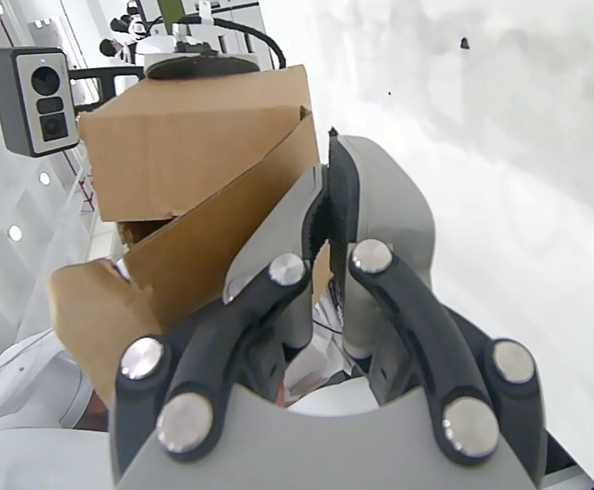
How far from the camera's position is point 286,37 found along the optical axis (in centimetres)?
52.9

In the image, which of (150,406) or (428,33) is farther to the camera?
(428,33)

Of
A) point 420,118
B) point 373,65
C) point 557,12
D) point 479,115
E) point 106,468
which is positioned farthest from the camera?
point 106,468

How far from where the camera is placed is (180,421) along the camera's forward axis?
0.061 m

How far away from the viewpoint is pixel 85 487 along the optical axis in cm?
43.3

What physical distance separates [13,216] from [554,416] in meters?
6.481

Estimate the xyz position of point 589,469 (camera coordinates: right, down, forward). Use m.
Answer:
(0.223, 0.177, 0.287)

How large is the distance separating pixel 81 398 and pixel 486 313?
565mm

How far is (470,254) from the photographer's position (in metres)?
0.318

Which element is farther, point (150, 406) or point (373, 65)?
point (373, 65)

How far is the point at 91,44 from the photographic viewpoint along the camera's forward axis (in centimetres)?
560.9

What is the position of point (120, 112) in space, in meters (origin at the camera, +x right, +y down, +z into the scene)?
(-0.065, -0.048, 0.139)

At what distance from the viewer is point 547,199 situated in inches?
7.93

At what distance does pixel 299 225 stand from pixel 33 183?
23.066ft

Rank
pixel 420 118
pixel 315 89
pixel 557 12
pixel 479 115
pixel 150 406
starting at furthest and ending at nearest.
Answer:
pixel 315 89 → pixel 420 118 → pixel 479 115 → pixel 557 12 → pixel 150 406

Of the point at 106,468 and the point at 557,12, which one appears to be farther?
the point at 106,468

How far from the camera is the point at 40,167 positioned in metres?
6.081

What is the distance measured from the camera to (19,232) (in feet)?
17.816

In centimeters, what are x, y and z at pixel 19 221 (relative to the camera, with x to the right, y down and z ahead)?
(-375.6, -32.9, 547.7)

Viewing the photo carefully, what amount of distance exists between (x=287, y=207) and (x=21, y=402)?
0.613m

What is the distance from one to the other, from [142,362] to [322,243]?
0.190 ft

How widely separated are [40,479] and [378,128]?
19.07 inches

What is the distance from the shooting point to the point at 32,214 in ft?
18.891
